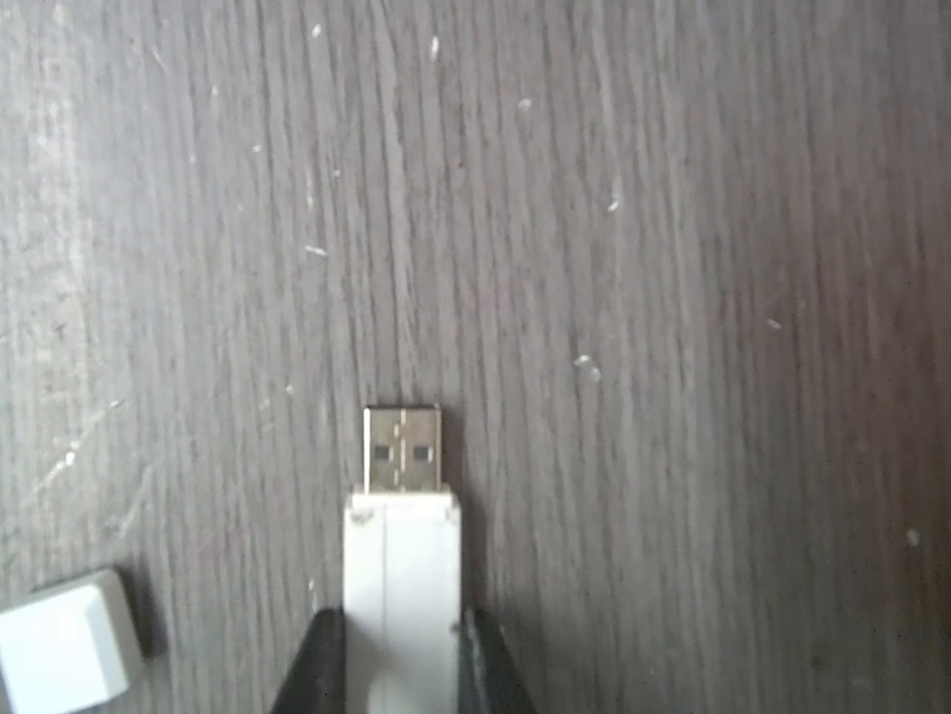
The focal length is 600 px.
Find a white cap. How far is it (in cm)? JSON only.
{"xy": [67, 647], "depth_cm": 9.2}
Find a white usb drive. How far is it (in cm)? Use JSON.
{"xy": [401, 551], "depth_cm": 9.0}
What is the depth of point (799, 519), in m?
0.098
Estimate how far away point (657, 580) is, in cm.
9.8
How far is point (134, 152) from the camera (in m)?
0.099
